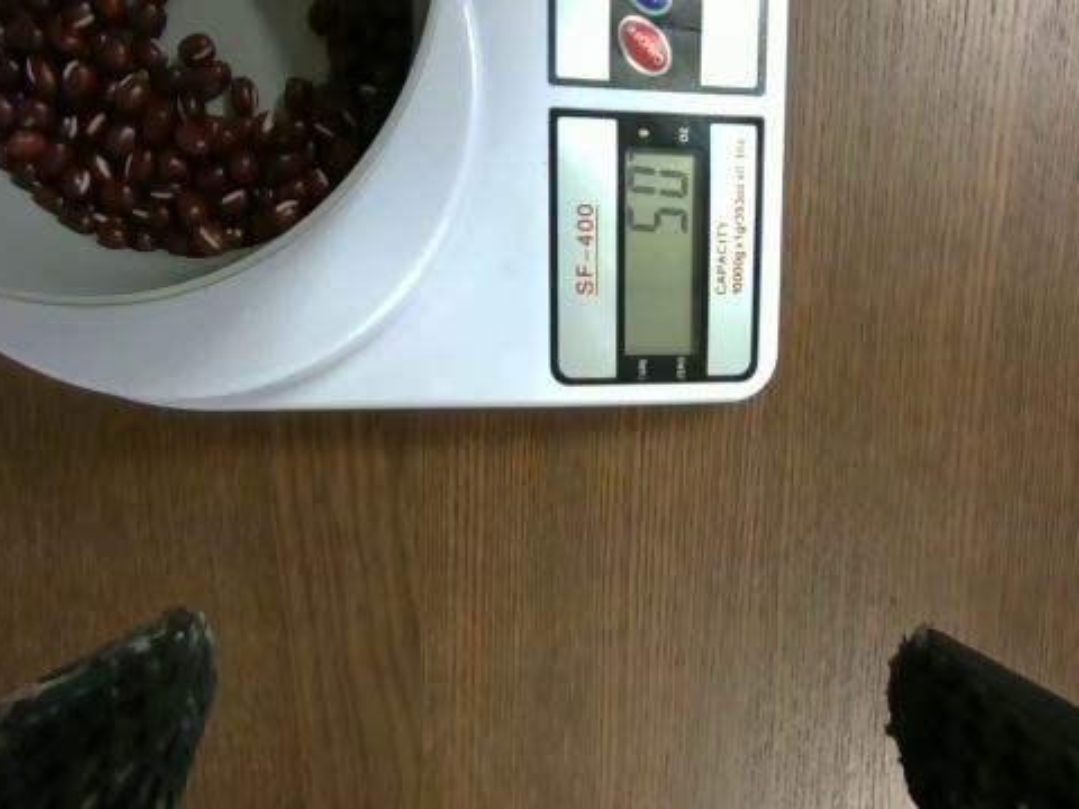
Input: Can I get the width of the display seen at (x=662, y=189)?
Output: About 19 mm.
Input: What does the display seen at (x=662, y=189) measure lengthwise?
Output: About 52 mm.
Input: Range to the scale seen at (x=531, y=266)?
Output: About 183 mm.
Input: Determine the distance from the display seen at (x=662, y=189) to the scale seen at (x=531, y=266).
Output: About 39 mm.
